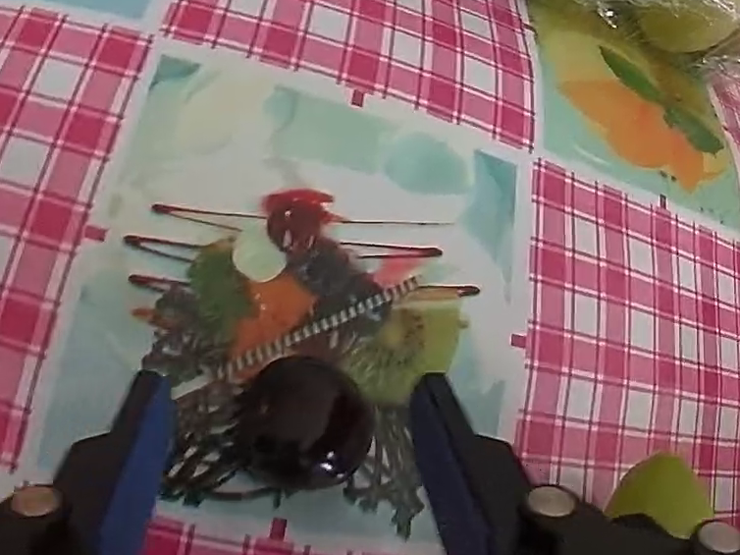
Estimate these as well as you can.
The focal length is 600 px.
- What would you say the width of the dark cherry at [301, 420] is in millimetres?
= 30
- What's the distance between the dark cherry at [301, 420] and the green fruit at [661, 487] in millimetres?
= 94
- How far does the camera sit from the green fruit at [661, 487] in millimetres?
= 119
